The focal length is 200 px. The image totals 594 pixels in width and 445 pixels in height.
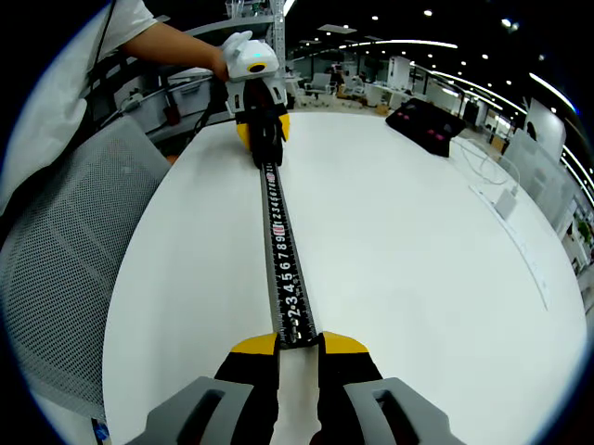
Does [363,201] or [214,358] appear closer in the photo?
[214,358]

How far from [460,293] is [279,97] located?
14.57 inches

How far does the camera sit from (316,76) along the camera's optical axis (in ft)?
12.08

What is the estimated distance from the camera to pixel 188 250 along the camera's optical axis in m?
0.17

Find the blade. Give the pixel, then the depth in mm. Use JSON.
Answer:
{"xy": [280, 251], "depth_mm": 169}

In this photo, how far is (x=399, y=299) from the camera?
0.449 ft

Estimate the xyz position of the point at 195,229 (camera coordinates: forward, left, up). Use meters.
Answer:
(0.196, 0.116, 0.006)

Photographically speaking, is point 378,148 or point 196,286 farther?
point 378,148

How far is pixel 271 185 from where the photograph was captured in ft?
0.78

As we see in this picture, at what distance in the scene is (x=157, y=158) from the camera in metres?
0.29

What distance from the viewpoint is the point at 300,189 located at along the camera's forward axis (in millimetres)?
244

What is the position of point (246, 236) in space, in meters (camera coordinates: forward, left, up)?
(0.190, 0.053, -0.002)

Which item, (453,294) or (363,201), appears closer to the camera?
(453,294)

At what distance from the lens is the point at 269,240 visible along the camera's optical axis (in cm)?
17.8

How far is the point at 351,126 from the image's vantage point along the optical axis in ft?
1.49

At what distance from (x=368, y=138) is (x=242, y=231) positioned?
14.10 inches

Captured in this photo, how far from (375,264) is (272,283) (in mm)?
89

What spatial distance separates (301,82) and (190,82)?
13.689 feet
